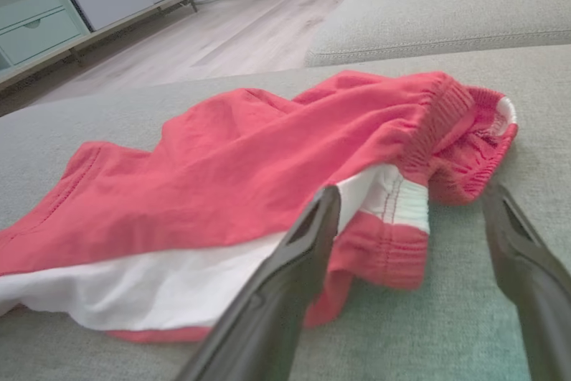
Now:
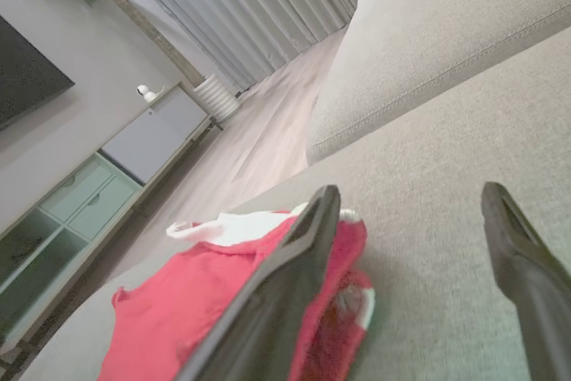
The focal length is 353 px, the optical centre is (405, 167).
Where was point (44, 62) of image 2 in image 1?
out of view
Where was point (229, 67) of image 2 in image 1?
out of view
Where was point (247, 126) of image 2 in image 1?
[225, 18]
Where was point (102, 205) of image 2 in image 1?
[39, 33]
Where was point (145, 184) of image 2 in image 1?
[94, 32]
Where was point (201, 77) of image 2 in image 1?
out of view
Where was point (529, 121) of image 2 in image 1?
[555, 90]
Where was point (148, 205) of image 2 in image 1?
[88, 54]
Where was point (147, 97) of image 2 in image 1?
out of view
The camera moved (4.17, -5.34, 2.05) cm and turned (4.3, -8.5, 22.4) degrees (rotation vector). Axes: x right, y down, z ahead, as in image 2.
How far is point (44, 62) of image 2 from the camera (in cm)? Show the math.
Same point in image 1: out of view, so can't triangulate
Depth by eye ≈ 214.5 cm
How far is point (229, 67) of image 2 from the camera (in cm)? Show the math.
Same point in image 1: out of view, so can't triangulate
Depth by eye ≈ 379.4 cm
